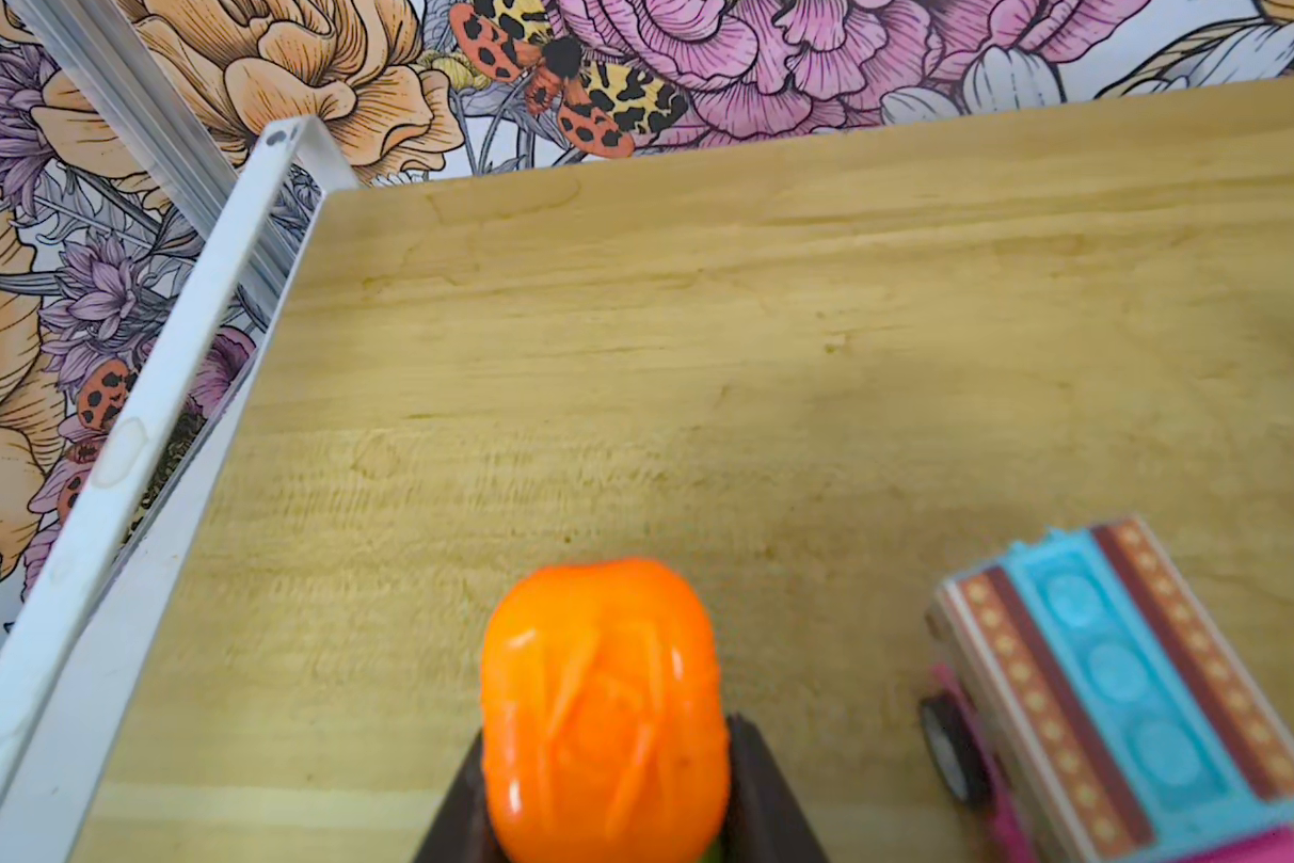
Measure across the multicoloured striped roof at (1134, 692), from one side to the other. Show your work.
Physical size ≈ 2.6 cm
Edge pixels: (999, 759), (1228, 647)
Apparent size = √((1228 - 999)² + (759 - 647)²) = 255 px
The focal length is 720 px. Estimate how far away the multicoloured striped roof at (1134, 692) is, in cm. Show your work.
Distance = focal length · physical size / apparent size = 720 · 2.6 / 255 = 7.3 cm
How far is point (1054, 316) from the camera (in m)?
0.140
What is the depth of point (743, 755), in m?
0.084
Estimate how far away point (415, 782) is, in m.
0.113
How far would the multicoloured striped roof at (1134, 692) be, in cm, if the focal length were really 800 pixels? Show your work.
Distance = focal length · physical size / apparent size = 800 · 2.6 / 255 = 8.2 cm
